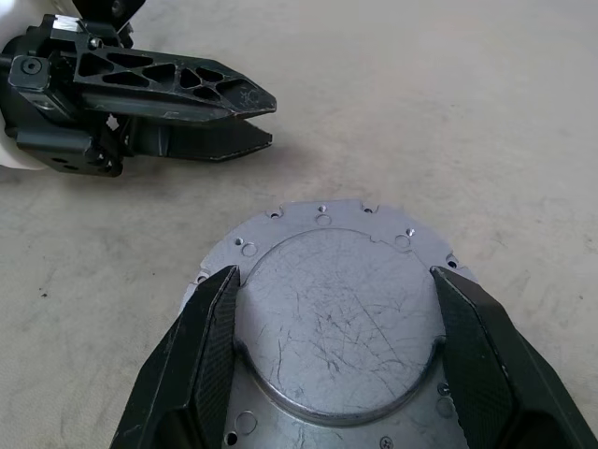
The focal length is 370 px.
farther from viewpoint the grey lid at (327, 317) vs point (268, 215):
Point (268, 215)
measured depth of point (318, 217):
0.120 m
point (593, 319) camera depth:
0.126 m
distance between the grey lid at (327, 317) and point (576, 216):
0.131 m
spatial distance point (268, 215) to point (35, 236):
0.116 m
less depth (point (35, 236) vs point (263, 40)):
Point (35, 236)
